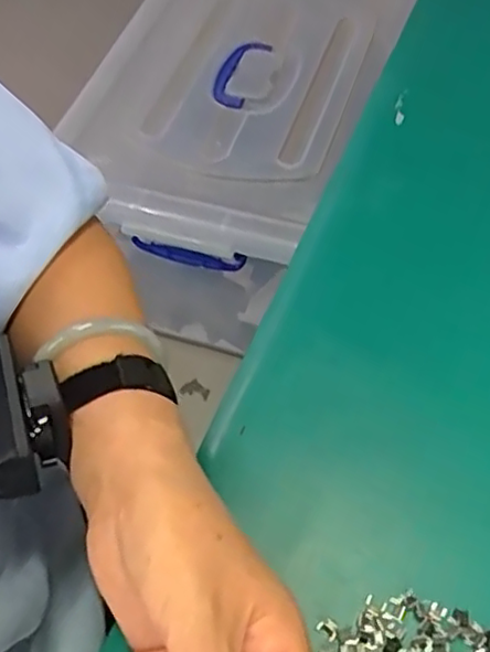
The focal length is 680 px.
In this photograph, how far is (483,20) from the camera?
0.826 m

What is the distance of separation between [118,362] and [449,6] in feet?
2.429

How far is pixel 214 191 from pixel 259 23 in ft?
1.264

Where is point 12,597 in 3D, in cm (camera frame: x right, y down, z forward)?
(-11.0, 12.9, 32.4)

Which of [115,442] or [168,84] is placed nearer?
[115,442]

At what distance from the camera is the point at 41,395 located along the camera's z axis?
28.9cm

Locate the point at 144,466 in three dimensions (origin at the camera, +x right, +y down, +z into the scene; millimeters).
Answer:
(-40, 56, 273)

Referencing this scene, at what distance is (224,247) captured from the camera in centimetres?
88.3

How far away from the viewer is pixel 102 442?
0.944 feet

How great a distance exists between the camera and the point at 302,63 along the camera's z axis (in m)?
1.063

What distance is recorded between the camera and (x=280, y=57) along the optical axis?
1080 millimetres

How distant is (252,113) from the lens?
1009mm

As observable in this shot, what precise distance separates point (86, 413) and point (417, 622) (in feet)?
0.552

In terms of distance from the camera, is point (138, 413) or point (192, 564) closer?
point (192, 564)

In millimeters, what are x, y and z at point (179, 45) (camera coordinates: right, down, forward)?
(-106, -452, 1102)

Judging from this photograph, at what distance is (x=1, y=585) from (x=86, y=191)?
0.200 metres

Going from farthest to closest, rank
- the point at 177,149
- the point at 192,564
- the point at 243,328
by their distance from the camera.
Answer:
the point at 243,328 → the point at 177,149 → the point at 192,564

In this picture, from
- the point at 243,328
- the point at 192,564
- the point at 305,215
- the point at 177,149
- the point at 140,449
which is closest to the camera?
the point at 192,564

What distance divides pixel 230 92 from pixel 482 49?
0.359 meters

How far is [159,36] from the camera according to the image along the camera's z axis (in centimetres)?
109.4

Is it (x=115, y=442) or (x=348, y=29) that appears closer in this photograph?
(x=115, y=442)

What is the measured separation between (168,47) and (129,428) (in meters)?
0.950

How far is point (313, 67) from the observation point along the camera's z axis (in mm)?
1055
